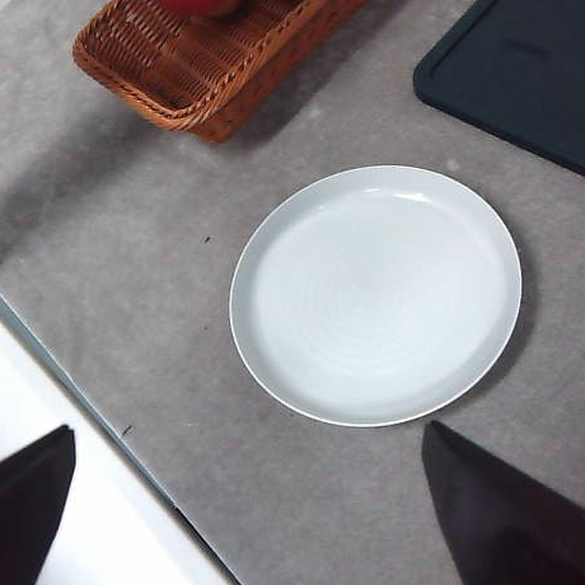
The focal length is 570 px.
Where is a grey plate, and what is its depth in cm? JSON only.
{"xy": [375, 291], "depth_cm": 38.1}
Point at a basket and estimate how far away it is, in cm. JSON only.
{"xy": [201, 57], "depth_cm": 53.5}
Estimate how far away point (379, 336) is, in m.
0.368
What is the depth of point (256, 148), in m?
0.476
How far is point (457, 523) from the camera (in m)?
0.106
